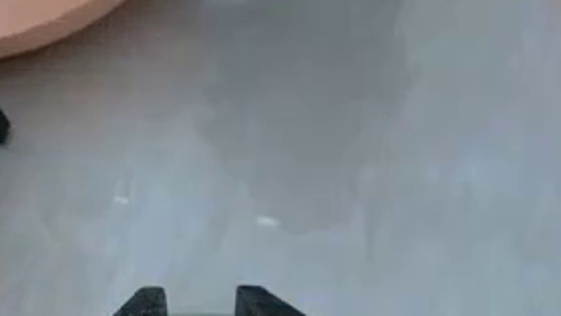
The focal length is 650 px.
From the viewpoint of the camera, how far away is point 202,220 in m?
0.273

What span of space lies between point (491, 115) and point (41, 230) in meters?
0.200

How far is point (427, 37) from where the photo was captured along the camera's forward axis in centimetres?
33.3

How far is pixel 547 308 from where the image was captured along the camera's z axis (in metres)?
0.250

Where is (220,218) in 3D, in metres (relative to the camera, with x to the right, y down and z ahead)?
(-0.026, 0.025, 0.273)

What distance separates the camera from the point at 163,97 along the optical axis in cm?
31.5

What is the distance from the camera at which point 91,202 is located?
27.9 cm

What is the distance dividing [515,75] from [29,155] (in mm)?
223

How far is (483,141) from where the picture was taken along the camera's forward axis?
0.295 metres

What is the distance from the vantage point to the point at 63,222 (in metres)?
0.272

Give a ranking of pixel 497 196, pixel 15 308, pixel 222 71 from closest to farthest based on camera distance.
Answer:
pixel 15 308, pixel 497 196, pixel 222 71

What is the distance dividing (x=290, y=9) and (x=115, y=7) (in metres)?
0.094

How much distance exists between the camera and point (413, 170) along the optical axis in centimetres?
28.7

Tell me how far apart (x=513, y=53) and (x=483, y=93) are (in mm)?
28

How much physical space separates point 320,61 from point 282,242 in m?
0.101

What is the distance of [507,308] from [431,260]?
1.20 inches

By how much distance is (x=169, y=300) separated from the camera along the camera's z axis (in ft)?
0.823

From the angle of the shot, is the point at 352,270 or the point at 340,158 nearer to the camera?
the point at 352,270

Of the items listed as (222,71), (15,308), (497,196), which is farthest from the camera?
(222,71)

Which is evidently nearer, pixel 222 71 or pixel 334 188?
pixel 334 188

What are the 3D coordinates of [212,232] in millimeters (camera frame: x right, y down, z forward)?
(-29, 31, 269)

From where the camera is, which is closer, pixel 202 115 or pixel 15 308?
pixel 15 308

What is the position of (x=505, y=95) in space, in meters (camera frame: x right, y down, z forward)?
(0.094, -0.026, 0.310)
